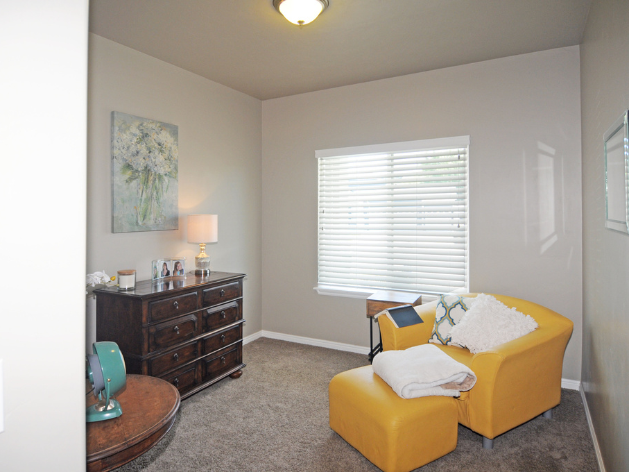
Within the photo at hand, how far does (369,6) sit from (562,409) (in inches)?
126

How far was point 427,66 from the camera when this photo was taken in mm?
3693

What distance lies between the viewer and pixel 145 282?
328 centimetres

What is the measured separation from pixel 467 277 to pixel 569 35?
6.99 feet

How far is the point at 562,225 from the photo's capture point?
3303mm

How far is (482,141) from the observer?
360 cm

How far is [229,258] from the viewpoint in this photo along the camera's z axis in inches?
172

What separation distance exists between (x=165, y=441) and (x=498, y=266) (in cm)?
299

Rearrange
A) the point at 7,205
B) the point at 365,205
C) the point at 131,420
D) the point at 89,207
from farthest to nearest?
the point at 365,205
the point at 89,207
the point at 131,420
the point at 7,205

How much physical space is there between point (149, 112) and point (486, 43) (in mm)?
2893

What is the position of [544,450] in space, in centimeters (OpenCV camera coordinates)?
(140, 131, 239)

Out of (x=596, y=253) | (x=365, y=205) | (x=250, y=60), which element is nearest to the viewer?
(x=596, y=253)

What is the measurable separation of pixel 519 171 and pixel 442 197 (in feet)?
2.29

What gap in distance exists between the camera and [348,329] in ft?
14.1

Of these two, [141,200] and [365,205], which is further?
[365,205]

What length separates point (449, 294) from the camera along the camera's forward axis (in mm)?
3223

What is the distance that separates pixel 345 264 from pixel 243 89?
2228mm

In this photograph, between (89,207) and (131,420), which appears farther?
(89,207)

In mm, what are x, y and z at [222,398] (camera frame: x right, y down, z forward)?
(-726, 1284, 3164)

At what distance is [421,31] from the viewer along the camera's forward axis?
3.00m

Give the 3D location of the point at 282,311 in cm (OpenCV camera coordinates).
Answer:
(-38, 89, 472)

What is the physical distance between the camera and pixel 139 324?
279cm

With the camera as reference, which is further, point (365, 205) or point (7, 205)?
point (365, 205)
